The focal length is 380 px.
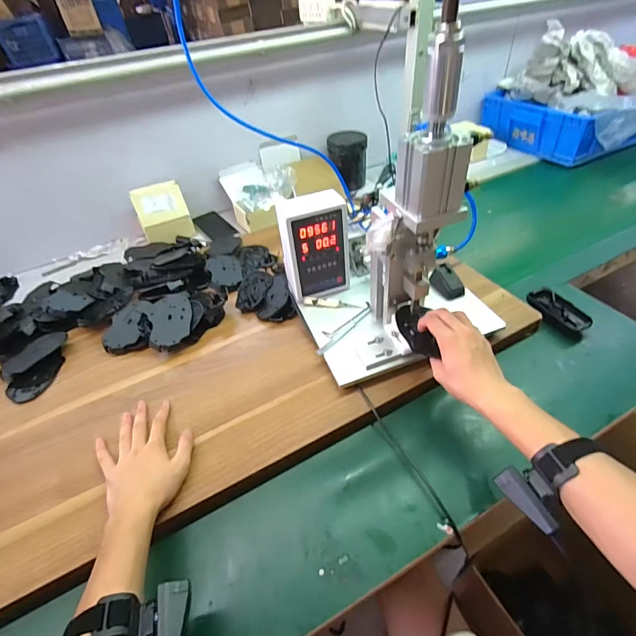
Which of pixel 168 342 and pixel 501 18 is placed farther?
pixel 501 18

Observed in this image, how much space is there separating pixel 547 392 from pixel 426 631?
0.386 metres

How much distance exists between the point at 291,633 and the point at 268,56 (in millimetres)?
1115

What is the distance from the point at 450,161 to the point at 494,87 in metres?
1.143

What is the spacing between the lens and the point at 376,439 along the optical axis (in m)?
0.551

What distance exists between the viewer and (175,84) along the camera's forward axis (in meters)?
0.935

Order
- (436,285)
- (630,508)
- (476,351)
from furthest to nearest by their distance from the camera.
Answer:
(436,285), (476,351), (630,508)

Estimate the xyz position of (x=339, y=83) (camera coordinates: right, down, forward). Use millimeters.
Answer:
(57, -634, 1026)

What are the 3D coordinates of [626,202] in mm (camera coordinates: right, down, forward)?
(893, -333, 1096)

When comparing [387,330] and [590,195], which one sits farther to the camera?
[590,195]

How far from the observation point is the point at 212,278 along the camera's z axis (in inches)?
31.17

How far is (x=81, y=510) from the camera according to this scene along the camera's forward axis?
1.616 ft

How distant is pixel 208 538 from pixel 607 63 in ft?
4.895

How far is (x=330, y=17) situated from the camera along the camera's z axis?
0.988 meters

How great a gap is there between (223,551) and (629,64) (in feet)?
4.785

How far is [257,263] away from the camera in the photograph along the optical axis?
33.74 inches

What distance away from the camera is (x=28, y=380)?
0.656 metres

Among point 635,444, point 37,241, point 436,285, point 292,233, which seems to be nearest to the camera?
point 292,233

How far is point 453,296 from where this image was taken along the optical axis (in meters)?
0.680

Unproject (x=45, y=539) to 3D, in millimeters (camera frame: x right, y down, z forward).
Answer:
(-340, 276, 472)

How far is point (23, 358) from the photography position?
2.225 feet

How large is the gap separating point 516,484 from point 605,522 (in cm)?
8.4

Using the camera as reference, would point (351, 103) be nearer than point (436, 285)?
No
